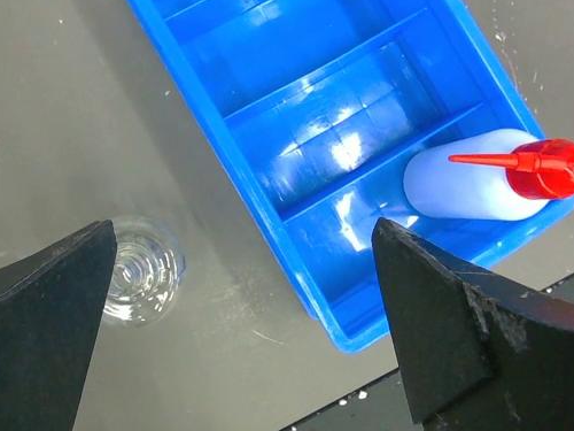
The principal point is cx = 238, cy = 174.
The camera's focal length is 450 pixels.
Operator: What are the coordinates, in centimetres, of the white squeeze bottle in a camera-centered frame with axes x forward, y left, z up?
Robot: (27.8, -15.0, -0.5)
